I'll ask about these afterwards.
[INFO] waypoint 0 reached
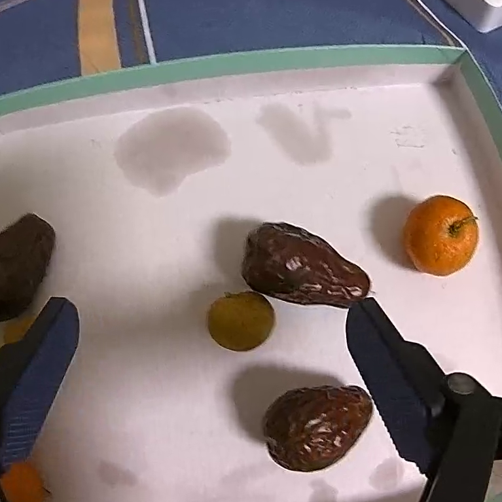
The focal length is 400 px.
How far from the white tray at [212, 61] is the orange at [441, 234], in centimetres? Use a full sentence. The orange at [441, 234] and the white tray at [212, 61] sit about 14 cm from each other.
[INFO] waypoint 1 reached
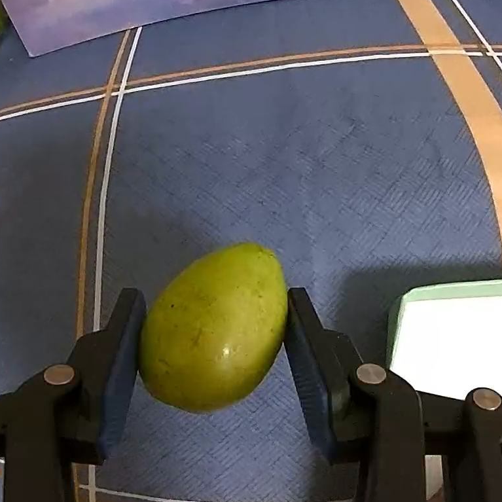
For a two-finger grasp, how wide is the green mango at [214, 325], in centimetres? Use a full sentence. The breadth of the green mango at [214, 325] is about 4 cm.
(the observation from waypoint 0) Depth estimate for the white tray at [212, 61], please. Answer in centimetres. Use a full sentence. The depth of the white tray at [212, 61] is 20 cm.
